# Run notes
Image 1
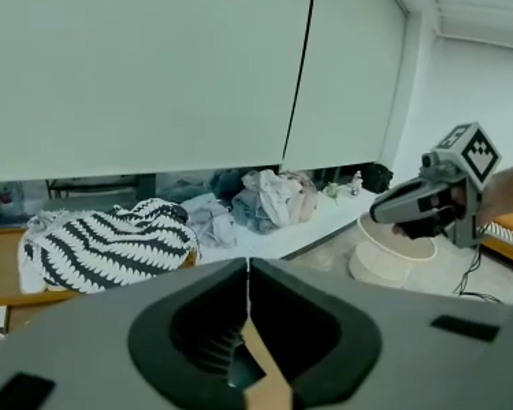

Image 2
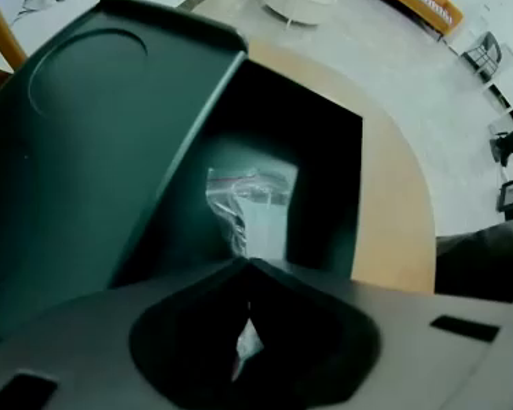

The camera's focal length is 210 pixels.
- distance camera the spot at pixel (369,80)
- Roughly 983 mm.
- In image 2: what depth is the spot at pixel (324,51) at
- 940 mm.
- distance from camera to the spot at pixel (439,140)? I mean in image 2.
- The depth is 1045 mm.
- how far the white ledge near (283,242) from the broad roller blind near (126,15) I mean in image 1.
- About 1502 mm, straight-line.
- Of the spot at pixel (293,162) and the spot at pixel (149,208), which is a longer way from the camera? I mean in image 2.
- The spot at pixel (293,162), by depth.
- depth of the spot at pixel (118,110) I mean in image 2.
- The depth is 95 mm.
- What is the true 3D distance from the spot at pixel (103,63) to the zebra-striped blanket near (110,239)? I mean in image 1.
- My estimate is 623 mm.
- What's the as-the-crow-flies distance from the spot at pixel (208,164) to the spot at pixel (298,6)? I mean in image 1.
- I'd say 1046 mm.
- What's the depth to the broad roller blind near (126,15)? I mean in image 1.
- Estimated at 470 mm.
